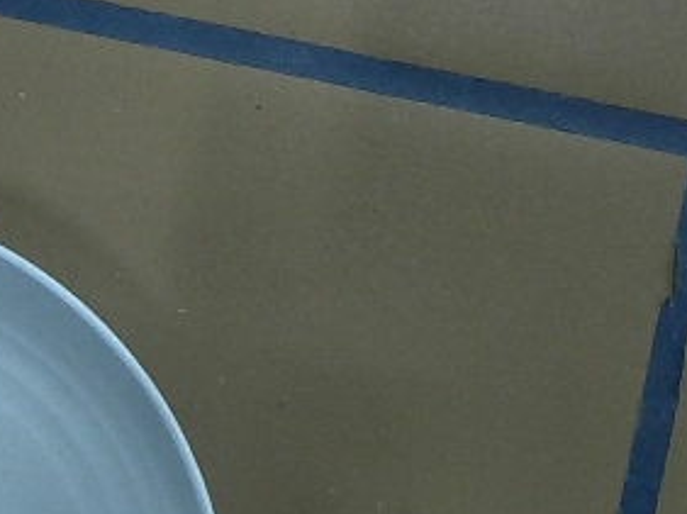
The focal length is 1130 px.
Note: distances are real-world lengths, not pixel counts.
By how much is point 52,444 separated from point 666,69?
7.90 inches

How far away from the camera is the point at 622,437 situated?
31.1 centimetres

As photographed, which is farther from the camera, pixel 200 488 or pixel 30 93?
pixel 30 93

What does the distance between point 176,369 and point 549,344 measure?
105 millimetres

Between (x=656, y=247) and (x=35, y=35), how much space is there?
18.6 cm

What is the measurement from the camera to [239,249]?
0.319 metres

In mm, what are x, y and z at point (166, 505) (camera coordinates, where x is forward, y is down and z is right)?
(298, 66, -47)

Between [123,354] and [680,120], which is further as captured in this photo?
[680,120]

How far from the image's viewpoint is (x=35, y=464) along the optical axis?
1.014 ft

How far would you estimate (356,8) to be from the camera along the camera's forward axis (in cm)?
32.4

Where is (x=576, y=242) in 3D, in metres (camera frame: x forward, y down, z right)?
(0.316, -0.004, 0.065)

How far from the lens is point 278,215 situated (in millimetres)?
319

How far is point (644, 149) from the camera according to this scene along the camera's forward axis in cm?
31.8

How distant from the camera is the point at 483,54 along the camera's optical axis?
1.056 ft

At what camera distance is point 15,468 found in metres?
0.309

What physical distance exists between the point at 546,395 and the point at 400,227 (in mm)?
62

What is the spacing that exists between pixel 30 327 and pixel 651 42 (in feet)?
0.622

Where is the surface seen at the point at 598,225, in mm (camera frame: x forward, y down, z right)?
(316, -9, 71)

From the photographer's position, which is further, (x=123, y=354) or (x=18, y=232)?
(x=18, y=232)

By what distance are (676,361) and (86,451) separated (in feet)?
0.541

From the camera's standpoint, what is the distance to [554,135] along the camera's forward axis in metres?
0.319
